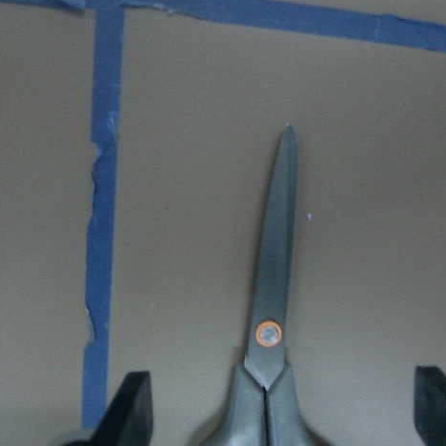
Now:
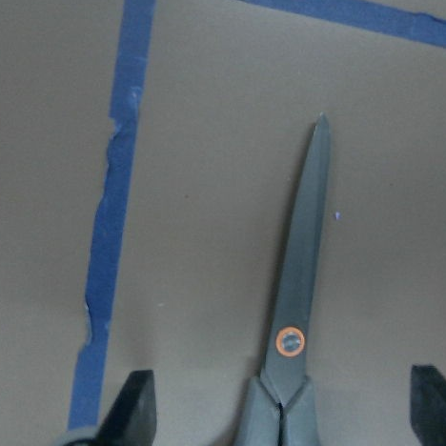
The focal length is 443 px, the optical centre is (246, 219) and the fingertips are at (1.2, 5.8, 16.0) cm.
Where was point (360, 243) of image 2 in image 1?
[333, 241]
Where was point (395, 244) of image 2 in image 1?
[367, 240]
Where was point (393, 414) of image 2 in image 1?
[373, 392]
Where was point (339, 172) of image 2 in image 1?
[309, 175]
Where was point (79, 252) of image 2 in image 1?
[76, 263]
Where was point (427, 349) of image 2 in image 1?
[404, 334]
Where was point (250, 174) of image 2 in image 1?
[224, 185]
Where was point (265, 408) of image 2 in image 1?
[249, 392]
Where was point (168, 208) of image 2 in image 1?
[151, 220]
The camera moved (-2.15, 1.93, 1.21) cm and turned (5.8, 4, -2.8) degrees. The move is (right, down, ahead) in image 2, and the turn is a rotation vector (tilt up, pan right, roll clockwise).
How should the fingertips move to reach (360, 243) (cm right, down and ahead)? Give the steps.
Match in image 1: (333, 241)
Lens distortion: small
With the camera's turn undone = (333, 241) rotated by (-5.8, -4, 2.8) degrees = (300, 289)
Disparity in x = 300 - 360 = -60 px
Pixels from centre = 300 - 246 = 54 px
Depth = (focal length · move right - pixels from centre · move ahead) / disparity = (443 · (-2.15) - 54 · 1.21) / (-60) = (-952.45 - 65.34) / (-60) = -1017.79 / (-60) = 17.0 cm
Right of the camera = (x - centre x) · depth / focal length = (360 - 246) · 17.0 / 443 = 4.4 cm
Down from the camera = (y - centre y) · depth / focal length = (243 - 219) · 17.0 / 443 = 0.9 cm
Offset = (right, down, depth) - fingertips = (4.4, 0.9, 17.0) - (1.2, 5.8, 16.0) = (3.2, -4.9, 1.0) cm
Between the fingers? no
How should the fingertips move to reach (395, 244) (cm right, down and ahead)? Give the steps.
Match in image 1: (367, 240)
Lens distortion: small
With the camera's turn undone = (367, 240) rotated by (-5.8, -4, 2.8) degrees = (333, 290)
Disparity in x = 333 - 395 = -62 px
Pixels from centre = 333 - 246 = 87 px
Depth = (focal length · move right - pixels from centre · move ahead) / disparity = (443 · (-2.15) - 87 · 1.21) / (-62) = (-952.45 - 105.27) / (-62) = -1057.72 / (-62) = 17.1 cm
Right of the camera = (x - centre x) · depth / focal length = (395 - 246) · 17.1 / 443 = 5.8 cm
Down from the camera = (y - centre y) · depth / focal length = (244 - 219) · 17.1 / 443 = 1.0 cm
Offset = (right, down, depth) - fingertips = (5.8, 1.0, 17.1) - (1.2, 5.8, 16.0) = (4.6, -4.8, 1.1) cm
Between the fingers? no
